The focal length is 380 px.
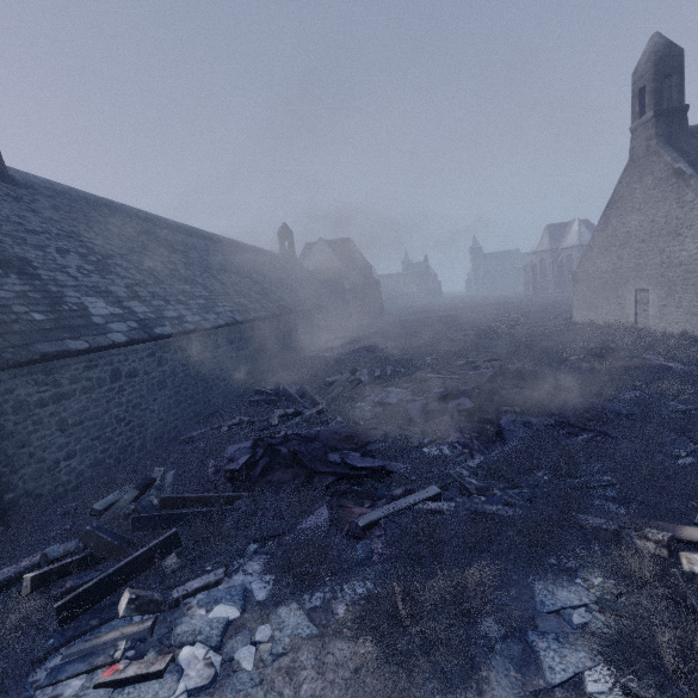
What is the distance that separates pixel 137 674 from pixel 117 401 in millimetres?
6494

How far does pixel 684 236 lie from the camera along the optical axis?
15.7 meters

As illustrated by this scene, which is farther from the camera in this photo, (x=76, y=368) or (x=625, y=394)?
(x=625, y=394)

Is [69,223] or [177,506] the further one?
[69,223]

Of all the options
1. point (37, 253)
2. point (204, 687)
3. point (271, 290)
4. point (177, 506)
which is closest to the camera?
point (204, 687)

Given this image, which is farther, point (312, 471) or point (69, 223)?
point (69, 223)

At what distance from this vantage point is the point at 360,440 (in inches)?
315

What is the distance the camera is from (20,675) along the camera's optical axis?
351 centimetres

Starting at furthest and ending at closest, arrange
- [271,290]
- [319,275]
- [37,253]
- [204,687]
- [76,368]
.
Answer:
[319,275], [271,290], [37,253], [76,368], [204,687]

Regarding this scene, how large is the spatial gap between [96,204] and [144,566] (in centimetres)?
1703

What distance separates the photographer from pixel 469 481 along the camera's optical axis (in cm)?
601

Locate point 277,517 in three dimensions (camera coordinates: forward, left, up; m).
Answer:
(5.52, 1.05, -2.46)

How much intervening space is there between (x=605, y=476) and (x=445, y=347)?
1539cm

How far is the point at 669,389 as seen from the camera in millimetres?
8975

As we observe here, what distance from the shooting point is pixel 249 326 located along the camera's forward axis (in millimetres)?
16547

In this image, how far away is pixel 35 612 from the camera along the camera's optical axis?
3958 mm

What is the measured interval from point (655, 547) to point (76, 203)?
62.7ft

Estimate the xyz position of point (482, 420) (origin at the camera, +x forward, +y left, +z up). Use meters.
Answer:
(8.39, -2.90, -1.57)

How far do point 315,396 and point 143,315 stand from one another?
5258 mm

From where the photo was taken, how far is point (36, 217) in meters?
11.1

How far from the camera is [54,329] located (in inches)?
294

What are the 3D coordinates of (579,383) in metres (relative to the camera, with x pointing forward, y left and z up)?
(10.49, -6.22, -0.94)

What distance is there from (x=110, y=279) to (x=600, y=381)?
13890 mm
